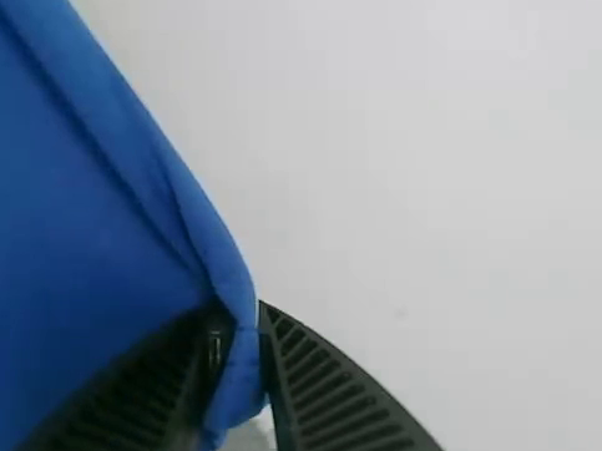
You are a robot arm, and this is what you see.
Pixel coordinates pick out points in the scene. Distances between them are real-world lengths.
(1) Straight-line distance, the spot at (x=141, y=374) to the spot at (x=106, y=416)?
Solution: around 1.3 centimetres
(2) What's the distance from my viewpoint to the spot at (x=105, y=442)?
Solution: around 8.4 centimetres
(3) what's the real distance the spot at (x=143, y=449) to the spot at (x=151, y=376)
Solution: around 1.9 centimetres
